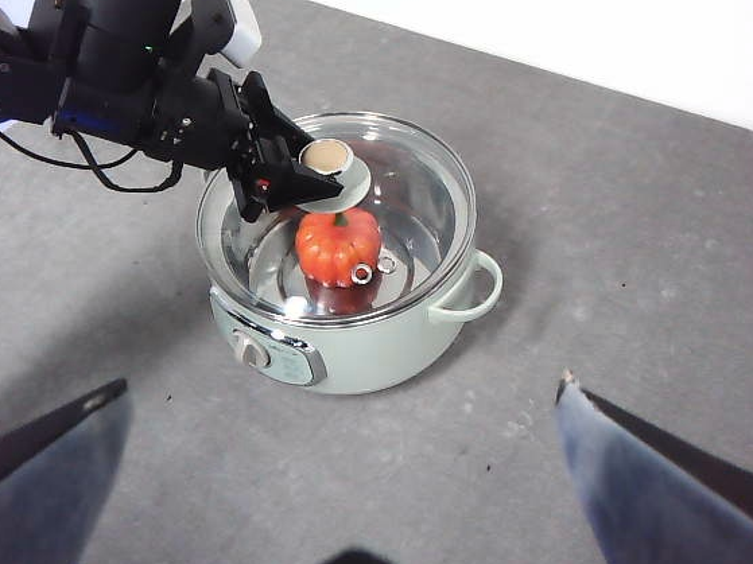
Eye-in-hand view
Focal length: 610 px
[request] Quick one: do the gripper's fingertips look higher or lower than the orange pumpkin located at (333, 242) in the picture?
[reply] The gripper's fingertips are lower in the picture.
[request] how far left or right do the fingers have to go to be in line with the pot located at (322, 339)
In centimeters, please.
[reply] Approximately 1.7 cm to the left.
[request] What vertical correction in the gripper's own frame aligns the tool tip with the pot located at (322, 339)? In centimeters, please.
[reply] The gripper's vertical error to the pot located at (322, 339), expressed in its own frame, is 14.1 cm down.
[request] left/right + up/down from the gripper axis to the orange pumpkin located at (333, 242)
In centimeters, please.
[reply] Move the gripper 1.0 cm to the left and 9.2 cm down.
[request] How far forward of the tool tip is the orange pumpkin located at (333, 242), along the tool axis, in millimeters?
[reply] 394 mm along the approach axis.
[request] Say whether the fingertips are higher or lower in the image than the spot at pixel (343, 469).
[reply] The fingertips are higher in the image.
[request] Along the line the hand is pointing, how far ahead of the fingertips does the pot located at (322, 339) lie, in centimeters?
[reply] 30.2 cm along the approach axis.
